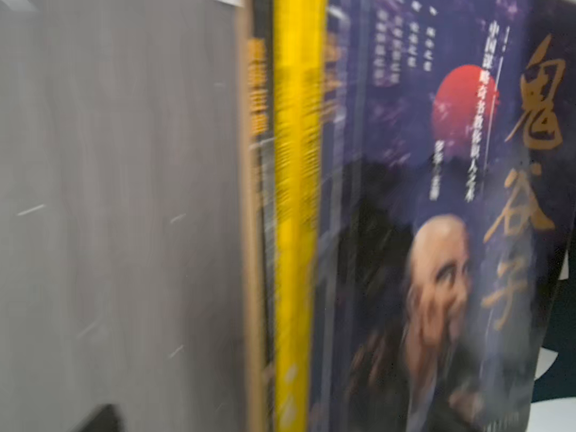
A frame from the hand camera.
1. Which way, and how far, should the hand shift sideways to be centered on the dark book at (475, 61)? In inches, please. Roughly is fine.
right: 3 in
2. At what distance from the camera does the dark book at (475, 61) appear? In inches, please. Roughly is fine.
6 in
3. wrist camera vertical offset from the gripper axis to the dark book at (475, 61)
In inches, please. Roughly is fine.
up: 3 in
